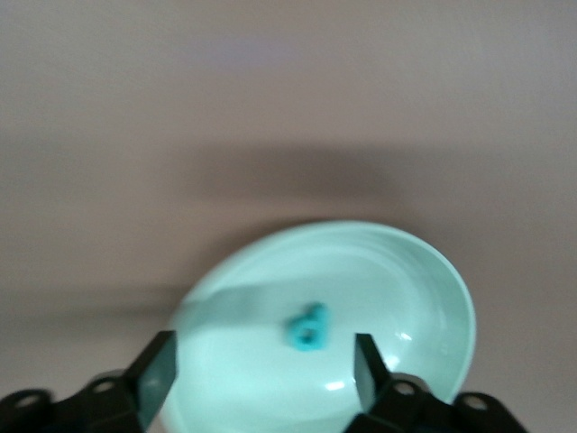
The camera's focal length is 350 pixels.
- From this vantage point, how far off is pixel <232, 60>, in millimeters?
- Around 172 mm
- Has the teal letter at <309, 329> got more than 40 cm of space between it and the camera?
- No
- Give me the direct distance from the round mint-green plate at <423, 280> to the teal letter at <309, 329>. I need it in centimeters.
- Around 7.9 cm
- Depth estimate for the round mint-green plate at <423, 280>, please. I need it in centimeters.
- Around 22.2 cm
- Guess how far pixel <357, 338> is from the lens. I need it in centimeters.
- Around 14.3 cm
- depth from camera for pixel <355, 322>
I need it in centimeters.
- Around 23.2 cm
